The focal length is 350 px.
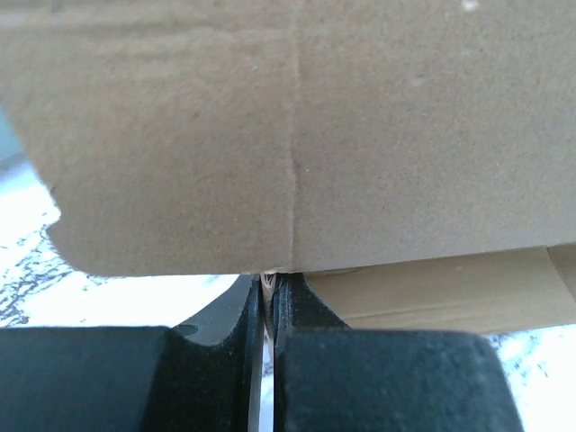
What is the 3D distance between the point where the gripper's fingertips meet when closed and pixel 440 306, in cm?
10.8

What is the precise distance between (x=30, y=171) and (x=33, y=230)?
0.041 metres

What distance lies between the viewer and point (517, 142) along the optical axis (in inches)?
2.88

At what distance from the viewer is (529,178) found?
0.264 ft

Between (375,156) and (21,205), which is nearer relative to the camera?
(375,156)

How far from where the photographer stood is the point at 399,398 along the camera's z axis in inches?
1.16

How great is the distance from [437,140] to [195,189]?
0.164 ft

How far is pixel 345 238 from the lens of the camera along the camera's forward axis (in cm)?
8.6

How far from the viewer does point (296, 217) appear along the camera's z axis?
8.0cm

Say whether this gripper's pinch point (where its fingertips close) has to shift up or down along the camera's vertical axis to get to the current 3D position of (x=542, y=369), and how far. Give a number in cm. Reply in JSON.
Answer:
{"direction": "down", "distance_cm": 6.7}

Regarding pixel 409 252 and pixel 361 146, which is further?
pixel 409 252

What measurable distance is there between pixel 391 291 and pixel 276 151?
151 mm

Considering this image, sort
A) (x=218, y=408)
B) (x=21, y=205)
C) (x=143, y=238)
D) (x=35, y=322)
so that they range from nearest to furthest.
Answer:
(x=218, y=408), (x=143, y=238), (x=35, y=322), (x=21, y=205)

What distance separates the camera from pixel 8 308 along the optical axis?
17.3 cm

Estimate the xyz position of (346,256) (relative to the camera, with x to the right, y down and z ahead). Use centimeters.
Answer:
(1.4, 0.9, 9.0)

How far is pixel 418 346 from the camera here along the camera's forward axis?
0.032 meters

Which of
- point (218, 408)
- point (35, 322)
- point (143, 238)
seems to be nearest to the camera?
point (218, 408)

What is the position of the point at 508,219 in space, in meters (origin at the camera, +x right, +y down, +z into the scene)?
(0.055, 0.000, 0.089)

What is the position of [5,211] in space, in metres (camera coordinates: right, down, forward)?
(-0.159, -0.005, 0.194)

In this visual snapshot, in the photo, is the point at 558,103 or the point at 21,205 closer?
the point at 558,103

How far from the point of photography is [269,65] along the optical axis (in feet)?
0.191

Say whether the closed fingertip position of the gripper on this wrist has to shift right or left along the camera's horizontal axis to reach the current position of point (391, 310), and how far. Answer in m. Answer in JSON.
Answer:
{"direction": "right", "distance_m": 0.063}

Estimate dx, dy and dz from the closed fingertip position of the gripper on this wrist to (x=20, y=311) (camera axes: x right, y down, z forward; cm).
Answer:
(-12.7, 2.7, 2.4)

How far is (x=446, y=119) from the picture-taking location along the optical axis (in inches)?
2.66

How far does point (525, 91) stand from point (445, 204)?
0.091 feet

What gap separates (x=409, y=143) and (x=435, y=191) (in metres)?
0.015
